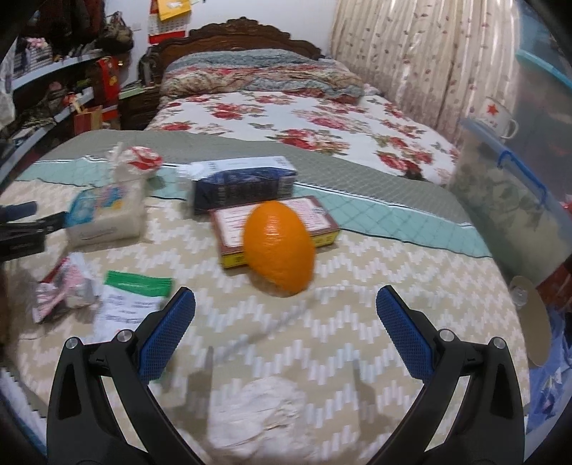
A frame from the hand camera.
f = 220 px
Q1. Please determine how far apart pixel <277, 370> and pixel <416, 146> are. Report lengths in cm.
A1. 101.5 centimetres

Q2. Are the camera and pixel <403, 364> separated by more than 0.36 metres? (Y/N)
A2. N

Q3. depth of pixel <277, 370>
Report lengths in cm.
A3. 13.5 centimetres

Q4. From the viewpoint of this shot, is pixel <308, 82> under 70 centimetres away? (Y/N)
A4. N

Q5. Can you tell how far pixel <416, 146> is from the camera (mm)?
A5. 811 millimetres

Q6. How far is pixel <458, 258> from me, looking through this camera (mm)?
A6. 259 millimetres

